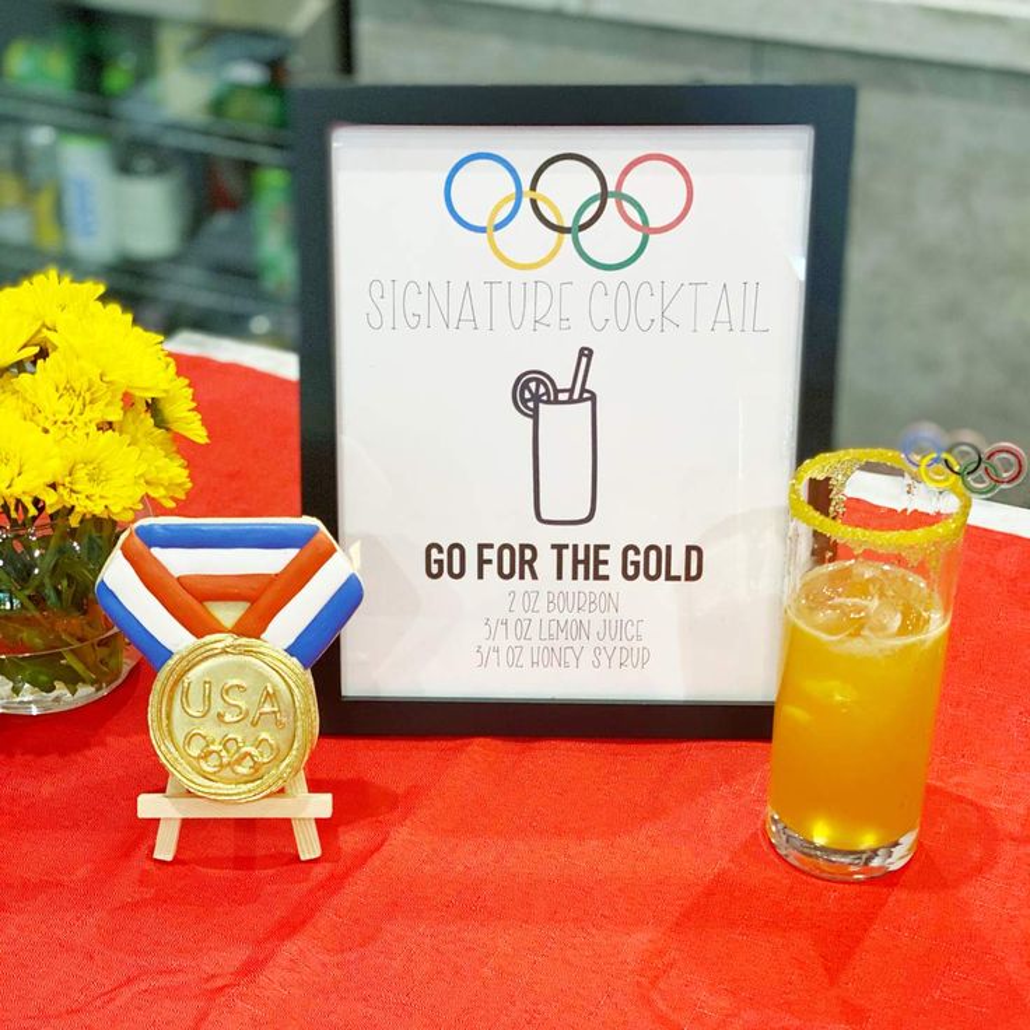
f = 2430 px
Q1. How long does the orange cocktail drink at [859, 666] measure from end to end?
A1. Approximately 0.15 m.

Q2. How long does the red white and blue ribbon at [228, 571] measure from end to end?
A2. Approximately 0.10 m.

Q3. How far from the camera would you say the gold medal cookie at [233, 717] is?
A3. Approximately 0.87 m.

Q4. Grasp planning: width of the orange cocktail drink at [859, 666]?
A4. Approximately 0.06 m.

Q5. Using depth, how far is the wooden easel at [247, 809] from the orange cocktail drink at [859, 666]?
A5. Approximately 0.23 m.

